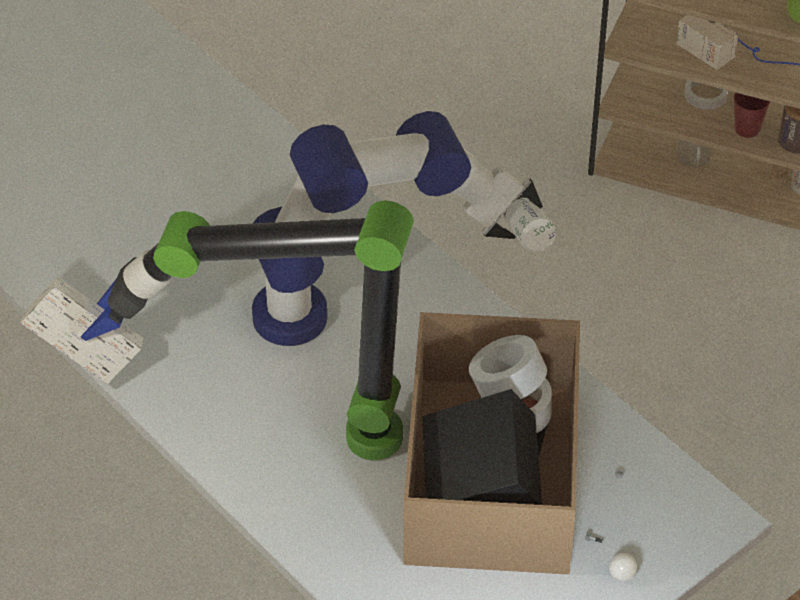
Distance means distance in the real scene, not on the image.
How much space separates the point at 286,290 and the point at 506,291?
4.637 feet

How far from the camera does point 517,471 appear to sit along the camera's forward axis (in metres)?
3.418

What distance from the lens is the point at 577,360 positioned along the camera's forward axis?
3587mm

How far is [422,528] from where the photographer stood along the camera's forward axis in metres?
3.455

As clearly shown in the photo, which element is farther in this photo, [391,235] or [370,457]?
[370,457]

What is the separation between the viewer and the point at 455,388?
3764 millimetres

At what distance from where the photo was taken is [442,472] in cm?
348.4

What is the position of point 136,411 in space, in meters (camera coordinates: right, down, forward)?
(-0.438, 0.185, 3.737)

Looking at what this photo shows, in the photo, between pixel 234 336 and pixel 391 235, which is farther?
pixel 234 336

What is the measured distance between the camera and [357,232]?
130.51 inches

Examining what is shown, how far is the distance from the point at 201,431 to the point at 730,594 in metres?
1.346

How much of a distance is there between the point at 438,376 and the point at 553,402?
0.197 m

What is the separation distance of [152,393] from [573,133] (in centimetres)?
193.1

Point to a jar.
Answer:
[530,225]

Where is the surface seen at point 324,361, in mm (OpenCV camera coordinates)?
(-128, 104, 3808)

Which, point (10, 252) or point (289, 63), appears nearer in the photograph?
point (10, 252)

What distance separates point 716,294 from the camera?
5.070m

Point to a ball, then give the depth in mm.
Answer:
[623,566], 3482 mm

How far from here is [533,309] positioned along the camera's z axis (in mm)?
5042
